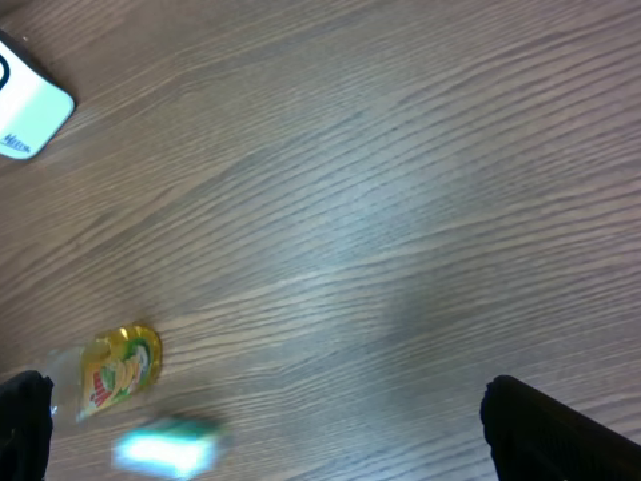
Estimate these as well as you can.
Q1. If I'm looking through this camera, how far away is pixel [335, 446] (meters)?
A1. 0.380m or so.

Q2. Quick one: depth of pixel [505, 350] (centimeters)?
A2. Pixel [505, 350] sits about 36.4cm away.

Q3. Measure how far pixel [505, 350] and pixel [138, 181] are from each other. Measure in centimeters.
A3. About 36.4cm apart.

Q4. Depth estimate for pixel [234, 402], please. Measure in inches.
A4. Depth: 15.5in.

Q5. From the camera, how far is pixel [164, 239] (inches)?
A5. 16.0in, roughly.

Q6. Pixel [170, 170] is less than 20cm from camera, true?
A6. no

